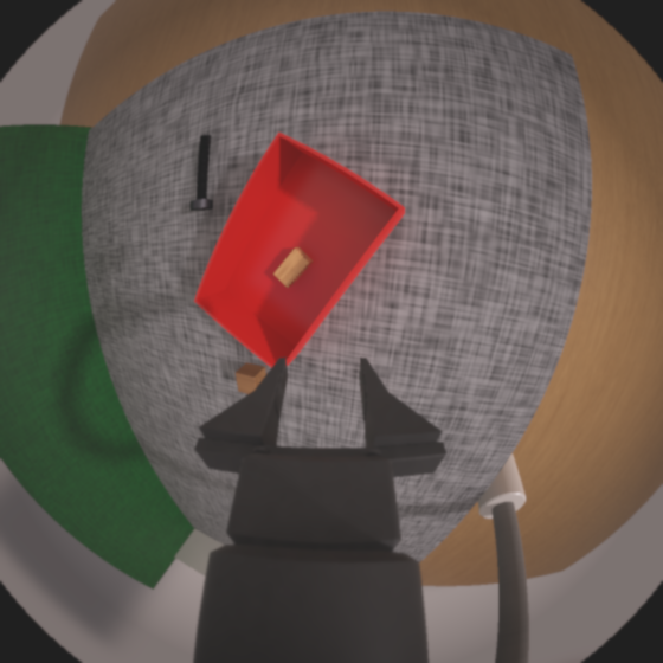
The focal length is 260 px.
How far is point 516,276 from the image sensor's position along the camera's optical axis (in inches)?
8.56

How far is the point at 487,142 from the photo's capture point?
0.578ft

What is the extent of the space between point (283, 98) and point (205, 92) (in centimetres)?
13.8

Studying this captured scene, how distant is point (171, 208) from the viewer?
0.974ft

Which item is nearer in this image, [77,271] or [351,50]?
[351,50]

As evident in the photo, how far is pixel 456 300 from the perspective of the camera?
0.25m

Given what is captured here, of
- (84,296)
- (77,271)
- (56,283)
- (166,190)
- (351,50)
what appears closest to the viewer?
(351,50)

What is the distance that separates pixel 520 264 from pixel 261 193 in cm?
27.7

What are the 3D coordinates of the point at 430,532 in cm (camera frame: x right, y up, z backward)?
(21.1, -42.9, -40.5)

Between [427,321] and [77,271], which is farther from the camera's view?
[77,271]

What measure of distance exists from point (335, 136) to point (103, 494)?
1031 mm

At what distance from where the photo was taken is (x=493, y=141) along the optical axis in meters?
0.17

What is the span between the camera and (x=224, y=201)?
0.27 meters

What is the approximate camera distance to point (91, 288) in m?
0.43

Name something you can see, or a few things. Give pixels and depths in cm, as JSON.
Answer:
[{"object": "block", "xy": [293, 266], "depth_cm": 26.5}, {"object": "bin", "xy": [283, 223], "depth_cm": 26.3}, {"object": "bolt", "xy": [203, 175], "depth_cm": 24.8}, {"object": "cube", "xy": [249, 377], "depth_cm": 31.8}]

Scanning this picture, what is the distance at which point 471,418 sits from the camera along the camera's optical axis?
0.29 m

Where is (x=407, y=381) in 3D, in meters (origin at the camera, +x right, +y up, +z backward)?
(0.091, -0.060, -0.295)

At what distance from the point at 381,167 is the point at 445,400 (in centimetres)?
27.5
